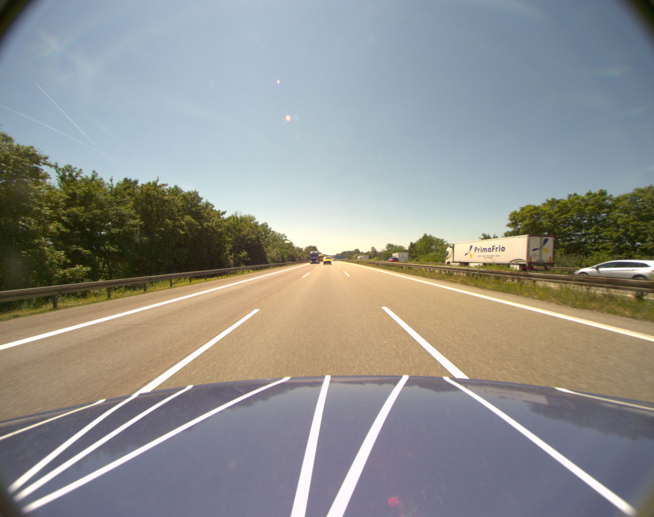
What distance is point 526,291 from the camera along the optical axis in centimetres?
902

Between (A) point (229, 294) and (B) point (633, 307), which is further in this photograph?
(A) point (229, 294)

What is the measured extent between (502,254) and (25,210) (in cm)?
3704

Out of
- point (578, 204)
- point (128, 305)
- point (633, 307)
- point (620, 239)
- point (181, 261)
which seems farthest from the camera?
point (578, 204)

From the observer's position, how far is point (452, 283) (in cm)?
1321

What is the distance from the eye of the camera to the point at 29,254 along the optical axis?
11491mm

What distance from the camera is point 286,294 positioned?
34.5ft

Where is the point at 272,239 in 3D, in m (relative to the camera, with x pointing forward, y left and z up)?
(71.36, 17.31, 6.59)

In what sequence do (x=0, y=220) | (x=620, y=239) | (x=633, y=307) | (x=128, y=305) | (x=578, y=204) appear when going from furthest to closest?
(x=578, y=204)
(x=620, y=239)
(x=0, y=220)
(x=128, y=305)
(x=633, y=307)

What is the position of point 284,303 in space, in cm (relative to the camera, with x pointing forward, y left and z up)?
(859, 163, -157)

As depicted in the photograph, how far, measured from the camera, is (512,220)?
38467mm

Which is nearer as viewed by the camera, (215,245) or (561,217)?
(215,245)

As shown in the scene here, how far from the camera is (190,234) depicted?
21982mm

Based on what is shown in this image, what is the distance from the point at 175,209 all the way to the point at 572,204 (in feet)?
153

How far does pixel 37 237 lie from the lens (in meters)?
10.5

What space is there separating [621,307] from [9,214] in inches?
872

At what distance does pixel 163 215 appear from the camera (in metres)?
19.7

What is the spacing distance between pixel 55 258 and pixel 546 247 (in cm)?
3425

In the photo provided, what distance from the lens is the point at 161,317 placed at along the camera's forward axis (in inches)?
269

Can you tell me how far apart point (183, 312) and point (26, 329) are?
3489mm

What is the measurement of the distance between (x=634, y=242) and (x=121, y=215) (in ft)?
159

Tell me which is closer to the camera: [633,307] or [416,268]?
[633,307]

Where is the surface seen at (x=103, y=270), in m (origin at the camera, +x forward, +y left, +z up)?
(17.71, 17.33, -0.70)
